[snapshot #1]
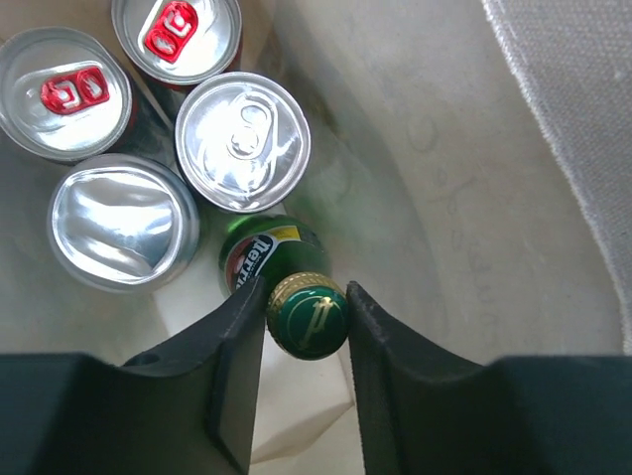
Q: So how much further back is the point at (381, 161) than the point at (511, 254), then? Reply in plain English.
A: Roughly 1.5 in farther from the camera.
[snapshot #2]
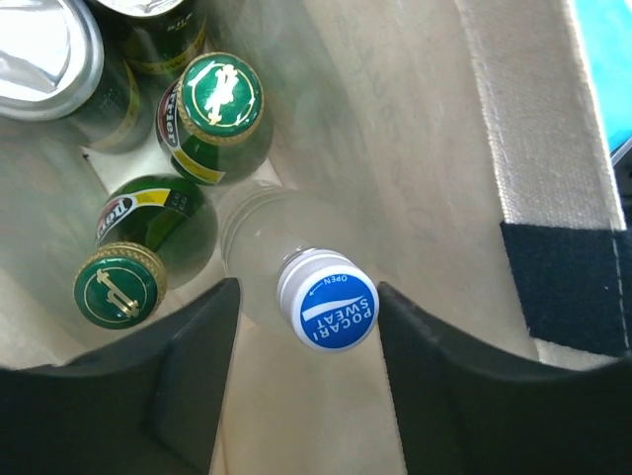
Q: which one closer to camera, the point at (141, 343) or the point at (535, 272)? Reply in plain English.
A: Should be the point at (141, 343).
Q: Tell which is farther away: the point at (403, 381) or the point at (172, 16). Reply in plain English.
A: The point at (172, 16) is the more distant one.
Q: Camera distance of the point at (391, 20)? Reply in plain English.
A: It's about 4.4 in away.
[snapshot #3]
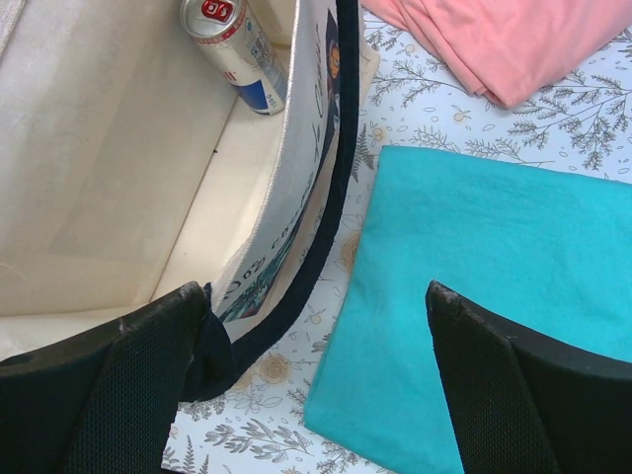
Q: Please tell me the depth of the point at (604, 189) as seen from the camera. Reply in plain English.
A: About 11.9 in.
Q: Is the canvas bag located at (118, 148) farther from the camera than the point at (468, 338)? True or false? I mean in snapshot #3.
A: true
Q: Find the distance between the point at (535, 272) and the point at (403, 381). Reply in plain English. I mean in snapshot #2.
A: About 1.9 in apart.
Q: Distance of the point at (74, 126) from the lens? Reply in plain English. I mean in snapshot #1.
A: Depth: 6.0 in.
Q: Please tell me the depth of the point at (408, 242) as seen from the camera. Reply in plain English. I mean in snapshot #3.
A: Maybe 13.3 in.
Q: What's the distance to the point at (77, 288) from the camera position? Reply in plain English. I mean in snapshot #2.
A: About 4.8 in.
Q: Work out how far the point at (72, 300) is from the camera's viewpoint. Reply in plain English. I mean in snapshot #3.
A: About 12.0 in from the camera.
